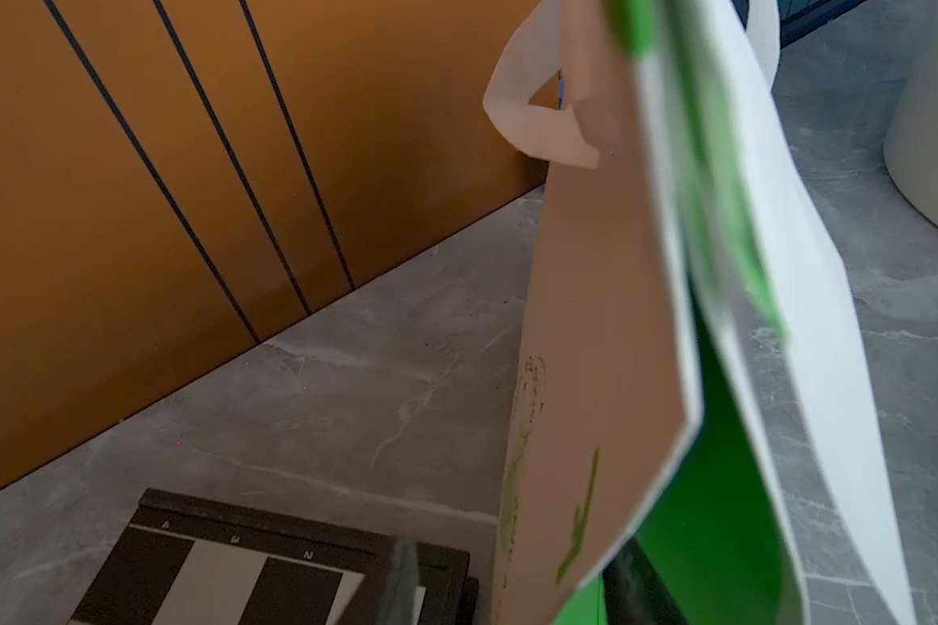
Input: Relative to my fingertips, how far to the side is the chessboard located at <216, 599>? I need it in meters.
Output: 0.121 meters left.
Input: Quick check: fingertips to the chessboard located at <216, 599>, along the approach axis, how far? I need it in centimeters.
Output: 7.5 centimeters forward.
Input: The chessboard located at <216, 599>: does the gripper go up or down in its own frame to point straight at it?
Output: Down.
